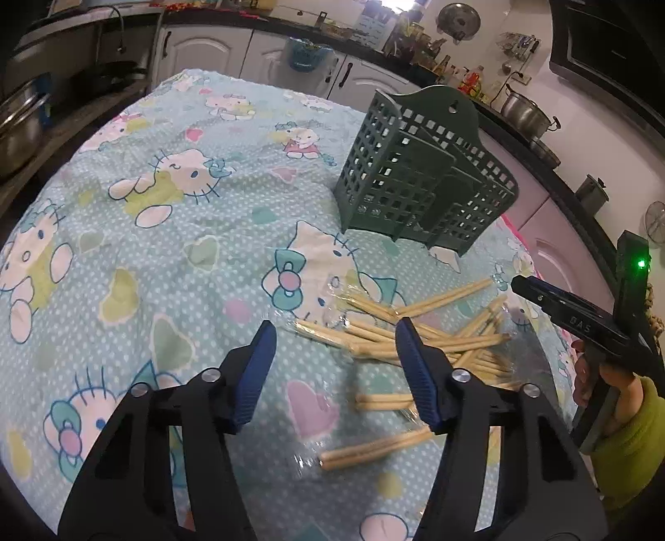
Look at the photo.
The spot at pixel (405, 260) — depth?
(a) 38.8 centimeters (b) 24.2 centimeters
(b)
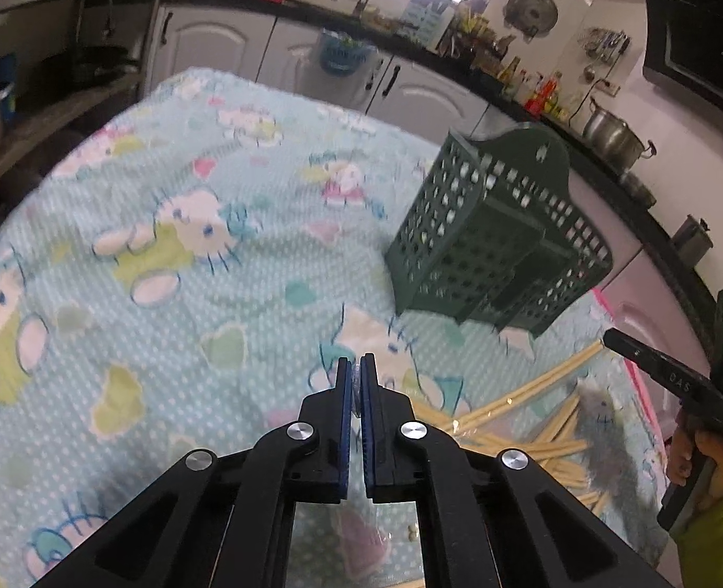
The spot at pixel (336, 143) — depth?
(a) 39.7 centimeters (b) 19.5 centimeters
(a)
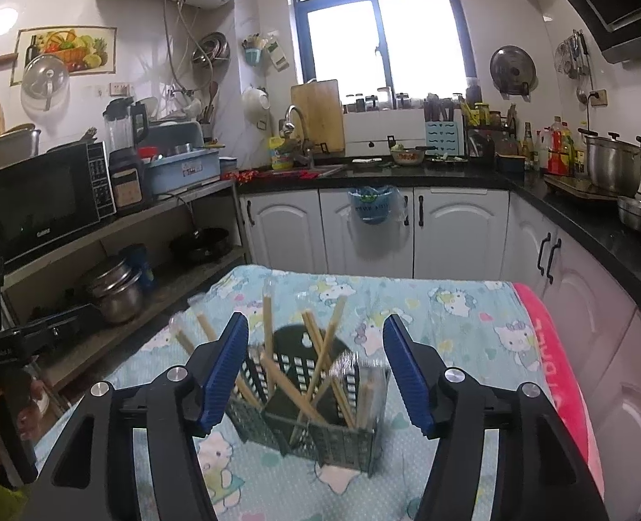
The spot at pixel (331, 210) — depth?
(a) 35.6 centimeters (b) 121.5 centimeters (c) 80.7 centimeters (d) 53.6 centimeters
(b)
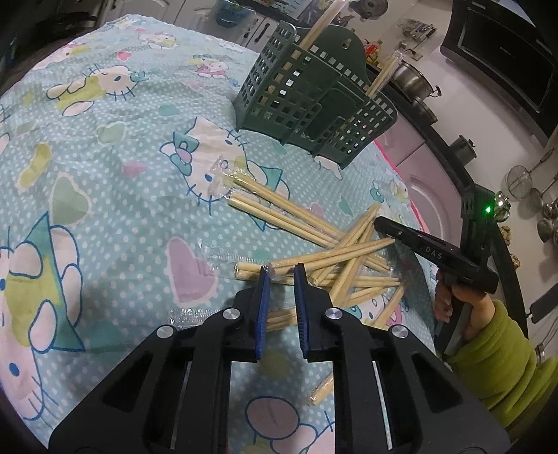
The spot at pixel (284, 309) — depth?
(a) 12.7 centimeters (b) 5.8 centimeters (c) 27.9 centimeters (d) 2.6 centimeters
(a)
